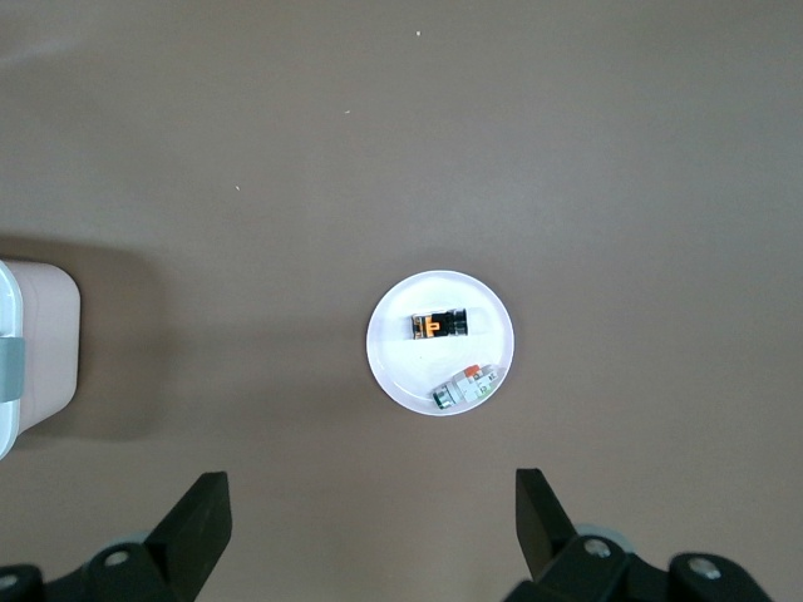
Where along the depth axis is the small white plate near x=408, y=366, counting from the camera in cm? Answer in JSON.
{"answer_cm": 62.5}

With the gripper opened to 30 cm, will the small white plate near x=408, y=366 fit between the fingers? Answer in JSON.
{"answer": true}

